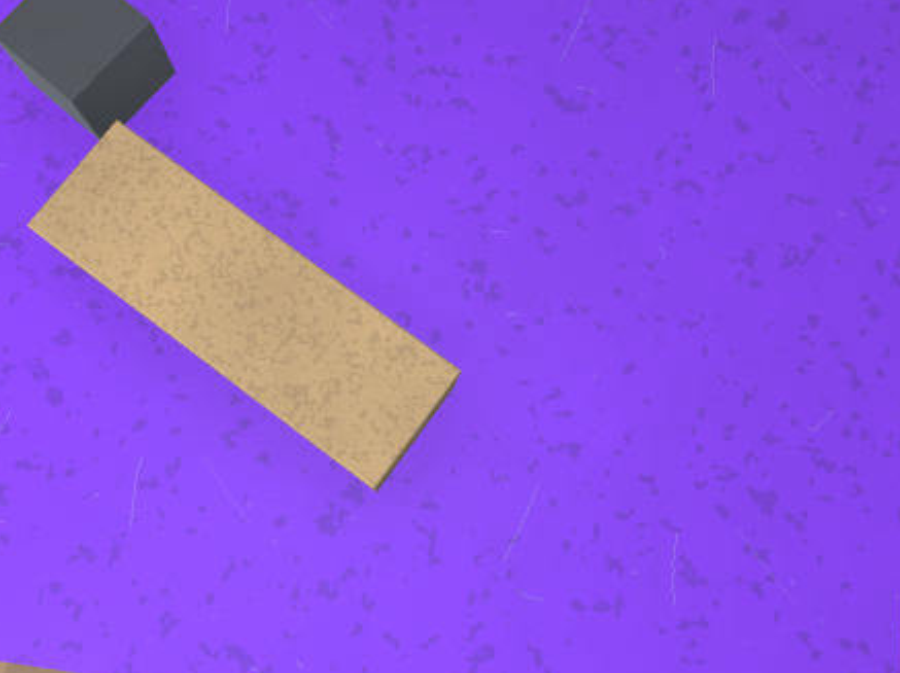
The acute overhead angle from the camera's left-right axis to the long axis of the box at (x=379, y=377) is 36 deg.
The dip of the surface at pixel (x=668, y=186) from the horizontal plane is 0 deg.
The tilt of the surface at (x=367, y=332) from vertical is 90 deg.
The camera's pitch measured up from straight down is 11 deg.
